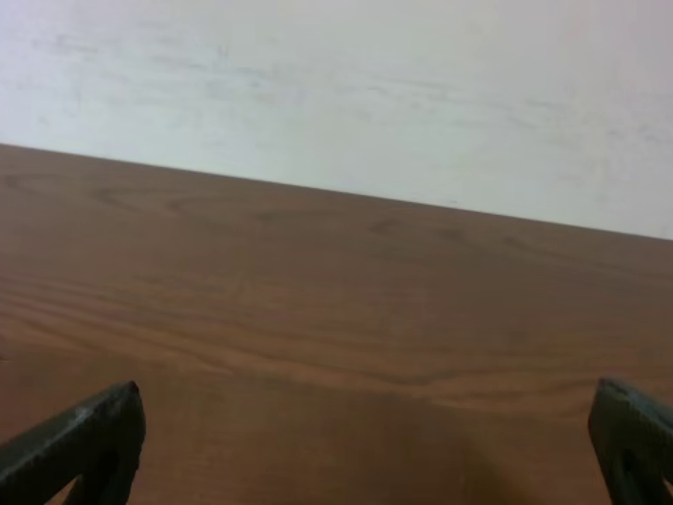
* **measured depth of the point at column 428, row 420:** 30.4 centimetres
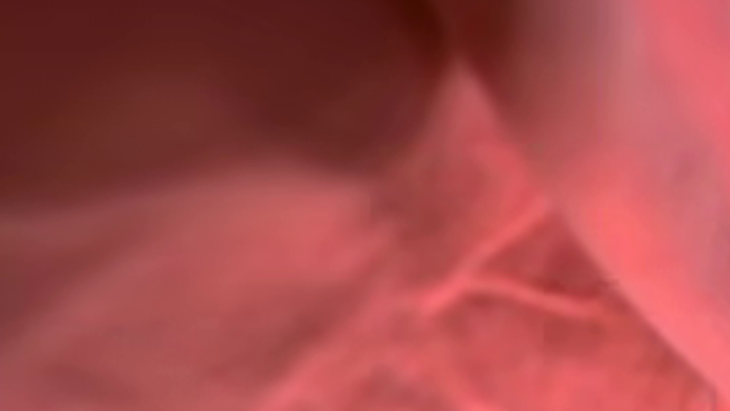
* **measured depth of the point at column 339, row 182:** 12.0 centimetres
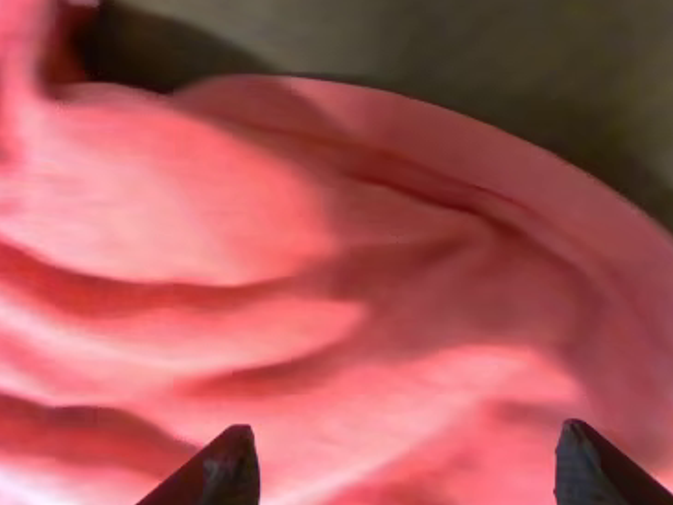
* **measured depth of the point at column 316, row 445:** 14.2 centimetres
